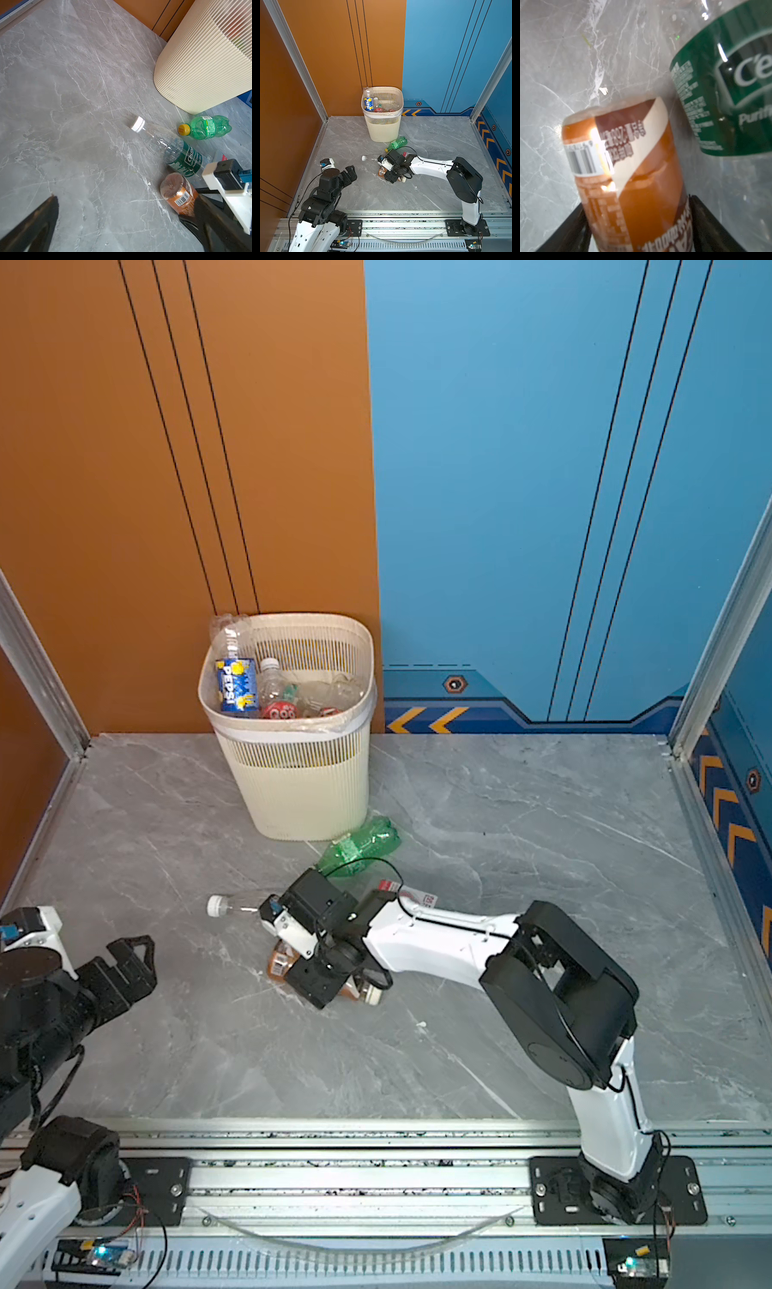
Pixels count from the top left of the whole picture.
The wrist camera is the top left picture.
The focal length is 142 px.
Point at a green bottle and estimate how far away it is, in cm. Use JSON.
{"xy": [207, 128], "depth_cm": 38.2}
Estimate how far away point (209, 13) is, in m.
0.260
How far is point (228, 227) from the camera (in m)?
0.067
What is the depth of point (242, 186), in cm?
19.6
